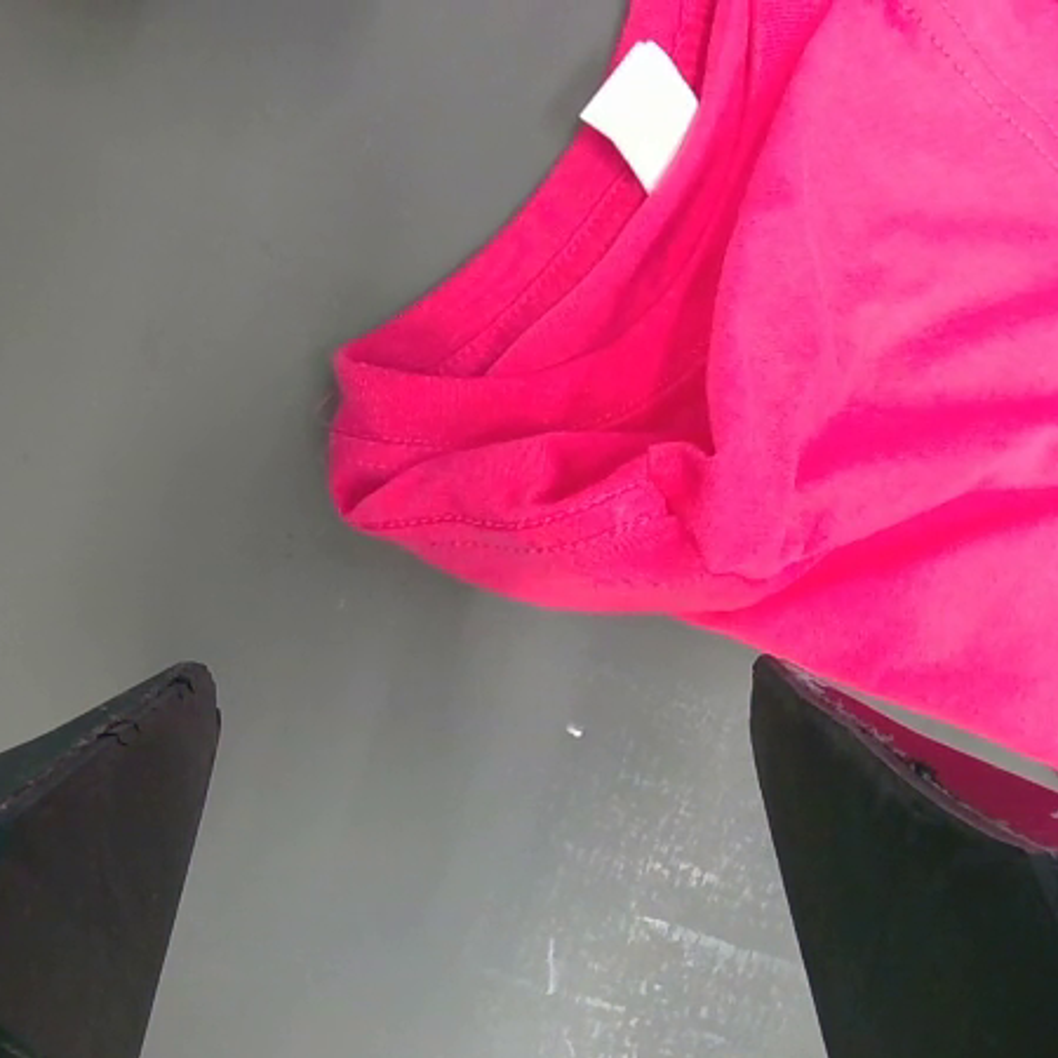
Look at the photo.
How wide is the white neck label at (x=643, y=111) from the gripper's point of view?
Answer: 23 mm
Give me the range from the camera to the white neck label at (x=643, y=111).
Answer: 226 mm
